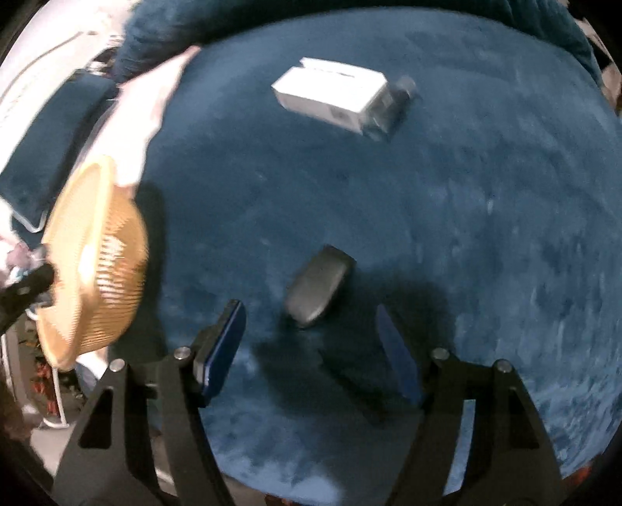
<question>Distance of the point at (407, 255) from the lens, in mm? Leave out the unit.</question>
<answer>168</answer>
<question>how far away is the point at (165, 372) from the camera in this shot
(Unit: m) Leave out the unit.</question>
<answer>0.06</answer>
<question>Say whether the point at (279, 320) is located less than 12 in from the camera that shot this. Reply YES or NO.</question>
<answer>YES</answer>
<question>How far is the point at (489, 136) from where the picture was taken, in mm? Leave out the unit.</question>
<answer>171</answer>
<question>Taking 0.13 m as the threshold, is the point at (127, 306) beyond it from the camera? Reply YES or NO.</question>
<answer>YES</answer>
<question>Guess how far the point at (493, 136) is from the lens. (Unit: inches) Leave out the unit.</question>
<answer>7</answer>
